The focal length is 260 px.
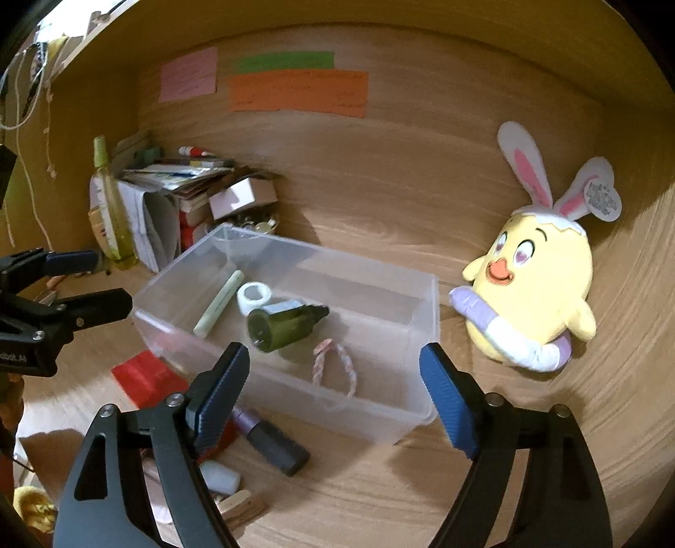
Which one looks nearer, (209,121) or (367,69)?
(367,69)

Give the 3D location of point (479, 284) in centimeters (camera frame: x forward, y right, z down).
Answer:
(25.8, 16.3, 0.6)

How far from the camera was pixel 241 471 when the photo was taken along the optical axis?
0.155 metres

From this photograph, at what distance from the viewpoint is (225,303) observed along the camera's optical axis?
0.938 ft

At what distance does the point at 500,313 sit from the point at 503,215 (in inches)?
6.23

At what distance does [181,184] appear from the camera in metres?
0.268

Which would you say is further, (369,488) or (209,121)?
(209,121)

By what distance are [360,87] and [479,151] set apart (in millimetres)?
169

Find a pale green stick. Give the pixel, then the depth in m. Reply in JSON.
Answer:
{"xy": [220, 302], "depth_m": 0.280}

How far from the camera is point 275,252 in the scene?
29.6 cm

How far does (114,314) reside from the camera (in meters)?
0.110

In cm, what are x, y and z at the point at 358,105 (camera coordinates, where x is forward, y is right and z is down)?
(27.5, 3.3, -22.0)

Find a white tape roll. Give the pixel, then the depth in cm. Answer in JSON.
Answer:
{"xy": [254, 296], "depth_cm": 28.9}

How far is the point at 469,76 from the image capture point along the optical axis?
0.207 meters

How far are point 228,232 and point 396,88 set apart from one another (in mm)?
276

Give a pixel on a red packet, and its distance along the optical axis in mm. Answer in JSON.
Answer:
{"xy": [146, 377], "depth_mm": 182}

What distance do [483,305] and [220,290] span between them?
11.52 inches

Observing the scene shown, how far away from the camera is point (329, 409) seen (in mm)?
164

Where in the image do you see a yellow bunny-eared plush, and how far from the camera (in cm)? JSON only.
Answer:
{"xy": [536, 287], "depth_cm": 18.8}

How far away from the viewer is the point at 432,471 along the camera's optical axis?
164mm

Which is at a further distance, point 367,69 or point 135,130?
point 135,130

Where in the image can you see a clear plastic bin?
[430, 304]

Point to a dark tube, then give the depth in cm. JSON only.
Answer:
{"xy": [274, 443], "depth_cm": 16.0}
